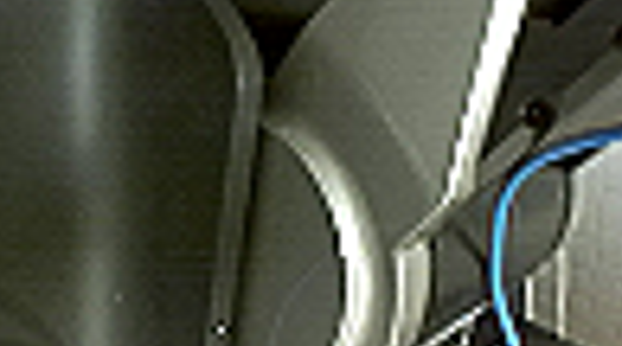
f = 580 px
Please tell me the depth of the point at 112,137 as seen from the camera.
0.196 metres
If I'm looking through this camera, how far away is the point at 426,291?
0.191 metres
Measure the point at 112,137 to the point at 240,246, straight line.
0.060 metres
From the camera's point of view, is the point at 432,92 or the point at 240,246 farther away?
the point at 240,246
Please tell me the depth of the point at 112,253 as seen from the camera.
0.205 metres
